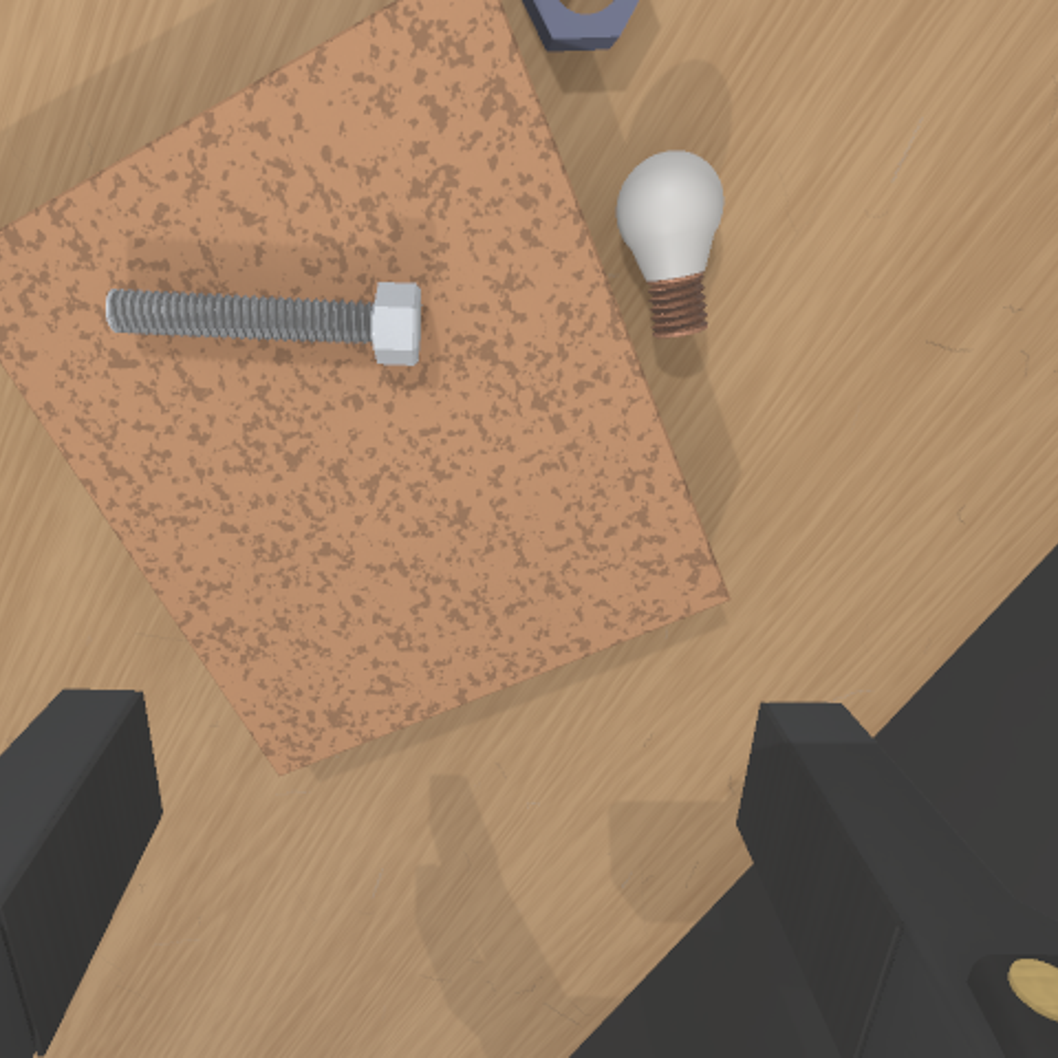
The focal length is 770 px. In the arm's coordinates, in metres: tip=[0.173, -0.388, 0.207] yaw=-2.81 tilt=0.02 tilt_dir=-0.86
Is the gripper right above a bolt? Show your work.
Bolt: at (278, 318)
Spot straight below the gripper: (457, 487)
Error right in the picture ≈ -0.039 m
Error up in the picture ≈ 0.042 m
Picture right, in the arm's axes = (cos(yaw), sin(yaw)) = (cos(-2.81), sin(-2.81)) = (-0.946, -0.326)
Picture up, in the arm's axes = (-sin(yaw), cos(yaw)) = (0.326, -0.946)
Move = error right × picture right + error up × picture up = -0.039 × (-0.946, -0.326) + 0.042 × (0.326, -0.946) = (0.051, -0.027) m
Goal = tip + move = (0.173, -0.388) + (0.051, -0.027) = (0.224, -0.415) m
Distance to move = √(0.051² + (-0.027)²) = 0.058 m
Lined up (within 0.02 m)? 0.058 ≥ 0.02, so no
